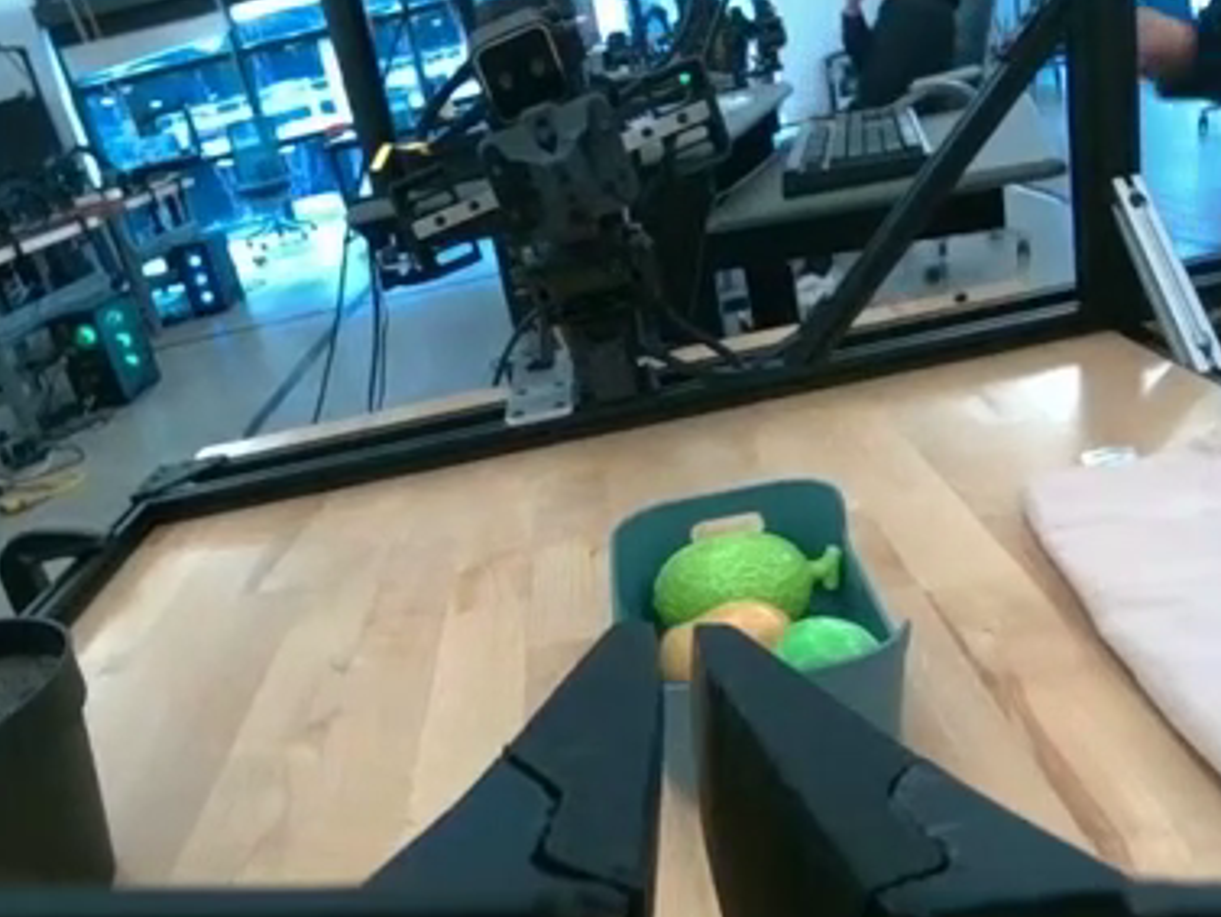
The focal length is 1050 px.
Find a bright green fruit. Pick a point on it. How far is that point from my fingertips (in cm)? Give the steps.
Where the fingertips would meet: pixel (682, 680), depth ≈ 11.0 cm
Bright green fruit: pixel (746, 565), depth ≈ 45.5 cm
Forward = object depth - fingertip depth = 45.5 - 11.0 = 34.5 cm
Right of the fingertips ≈ 6.0 cm
Down from the fingertips ≈ 1.1 cm
Straight-line distance = sqrt(forward^2 + right^2 + down^2) = sqrt(34.5^2 + 6.0^2 + 1.1^2) = 35.0 cm
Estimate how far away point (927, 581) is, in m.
0.49
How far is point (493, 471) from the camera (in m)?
0.75
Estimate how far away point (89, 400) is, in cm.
458.5
